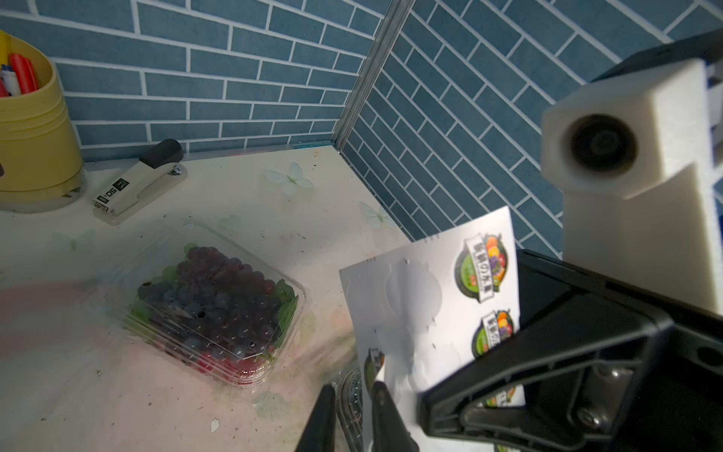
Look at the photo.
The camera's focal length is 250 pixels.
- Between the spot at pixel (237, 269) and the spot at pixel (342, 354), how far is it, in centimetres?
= 21.1
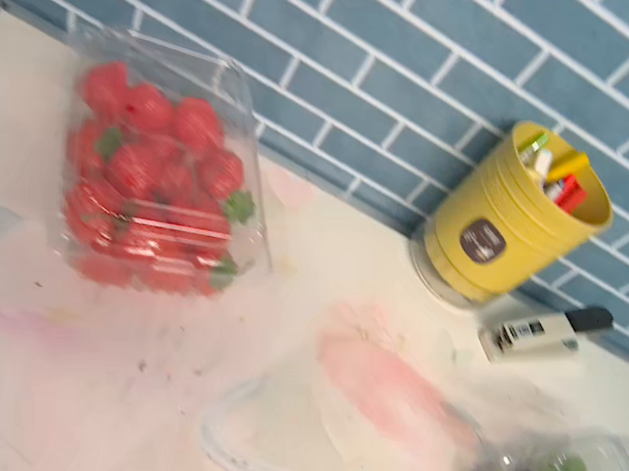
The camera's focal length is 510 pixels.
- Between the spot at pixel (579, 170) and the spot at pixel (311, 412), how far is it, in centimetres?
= 34.4
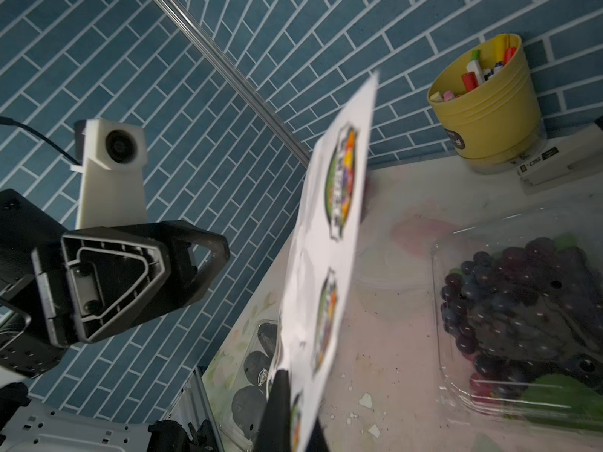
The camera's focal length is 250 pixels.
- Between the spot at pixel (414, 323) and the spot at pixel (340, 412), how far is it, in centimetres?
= 17.0
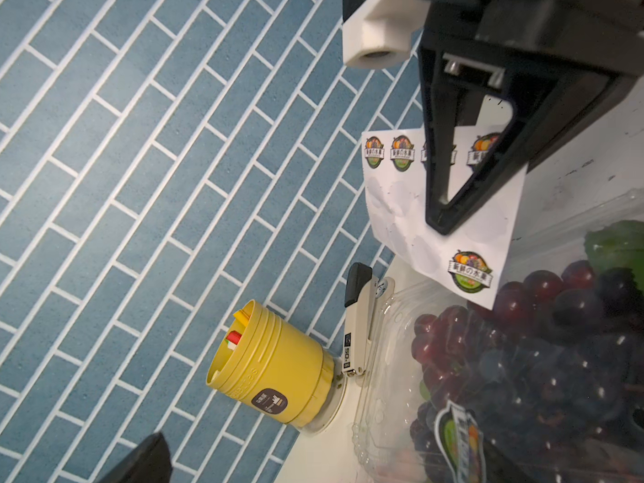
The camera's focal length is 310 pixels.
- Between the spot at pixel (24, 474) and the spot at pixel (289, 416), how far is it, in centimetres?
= 34.8
